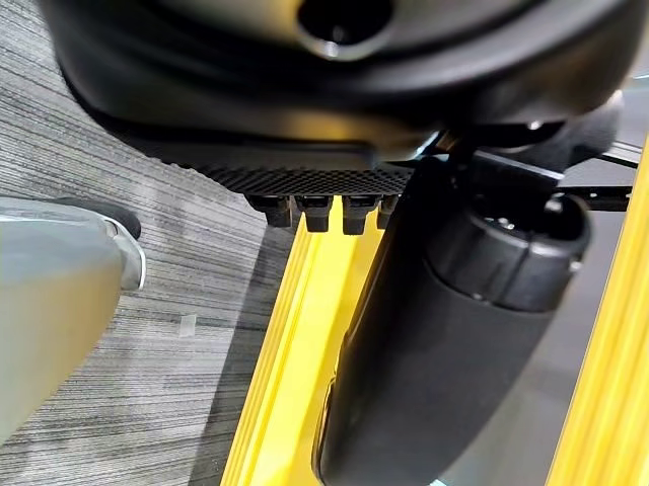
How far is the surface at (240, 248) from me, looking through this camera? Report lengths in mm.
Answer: 606 millimetres.
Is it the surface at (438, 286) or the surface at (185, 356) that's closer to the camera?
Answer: The surface at (438, 286).
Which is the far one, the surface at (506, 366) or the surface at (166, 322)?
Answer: The surface at (166, 322).
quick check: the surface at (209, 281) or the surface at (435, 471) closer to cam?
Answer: The surface at (435, 471).
